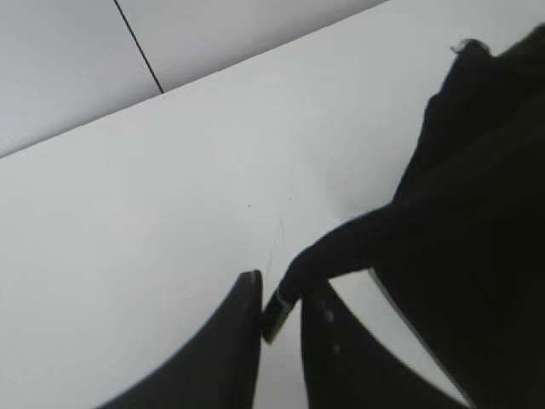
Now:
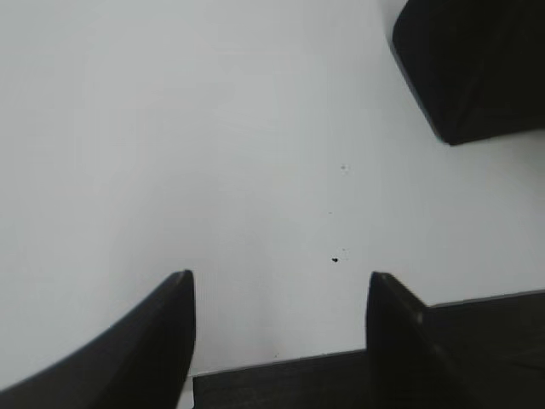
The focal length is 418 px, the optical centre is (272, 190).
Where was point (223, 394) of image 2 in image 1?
out of view
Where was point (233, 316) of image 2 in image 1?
out of view
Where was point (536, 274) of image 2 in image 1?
out of view
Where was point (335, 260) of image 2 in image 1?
out of view
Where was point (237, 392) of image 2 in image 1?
out of view
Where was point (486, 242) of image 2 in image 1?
out of view
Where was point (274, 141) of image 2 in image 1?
out of view
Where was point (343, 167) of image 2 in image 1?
out of view
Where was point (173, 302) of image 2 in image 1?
on the gripper
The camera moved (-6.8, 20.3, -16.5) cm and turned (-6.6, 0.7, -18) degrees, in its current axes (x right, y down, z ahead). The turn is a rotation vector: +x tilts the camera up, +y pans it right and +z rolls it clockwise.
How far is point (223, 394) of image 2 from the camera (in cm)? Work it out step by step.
Match in image 1: out of view, so can't triangulate
Depth by eye ≈ 29.3 cm
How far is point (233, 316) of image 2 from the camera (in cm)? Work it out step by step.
Match in image 1: out of view, so can't triangulate
Depth by eye ≈ 31.7 cm
